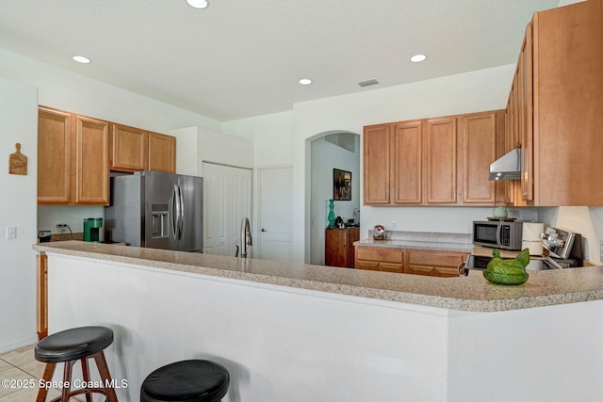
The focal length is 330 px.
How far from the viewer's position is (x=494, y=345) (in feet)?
3.54

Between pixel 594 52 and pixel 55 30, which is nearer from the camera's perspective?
pixel 594 52

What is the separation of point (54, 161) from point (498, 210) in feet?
15.2

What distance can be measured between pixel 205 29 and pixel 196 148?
77.8 inches

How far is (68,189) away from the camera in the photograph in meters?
3.44

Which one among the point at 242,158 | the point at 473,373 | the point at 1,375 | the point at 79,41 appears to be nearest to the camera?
the point at 473,373

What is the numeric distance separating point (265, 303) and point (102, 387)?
1.48m

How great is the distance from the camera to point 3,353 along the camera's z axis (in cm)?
284

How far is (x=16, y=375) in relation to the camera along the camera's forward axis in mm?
2504

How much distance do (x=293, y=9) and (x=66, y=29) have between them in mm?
1979

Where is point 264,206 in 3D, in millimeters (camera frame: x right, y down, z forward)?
(-633, 96, 5531)

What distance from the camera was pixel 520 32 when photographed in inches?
112

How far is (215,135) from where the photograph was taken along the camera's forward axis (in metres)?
4.84

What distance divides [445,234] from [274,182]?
9.06 feet

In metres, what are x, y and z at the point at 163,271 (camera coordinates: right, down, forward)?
(-0.74, 0.38, 1.75)

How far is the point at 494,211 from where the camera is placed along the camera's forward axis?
3.49 m

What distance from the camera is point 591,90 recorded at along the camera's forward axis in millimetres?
1451

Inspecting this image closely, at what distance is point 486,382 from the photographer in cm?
107

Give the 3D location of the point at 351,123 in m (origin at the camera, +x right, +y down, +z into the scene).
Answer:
(0.69, -1.06, 4.46)

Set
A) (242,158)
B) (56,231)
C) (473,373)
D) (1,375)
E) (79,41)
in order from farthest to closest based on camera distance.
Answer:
1. (242,158)
2. (56,231)
3. (79,41)
4. (1,375)
5. (473,373)

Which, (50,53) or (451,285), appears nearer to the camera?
(451,285)

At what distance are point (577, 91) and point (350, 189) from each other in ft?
18.8
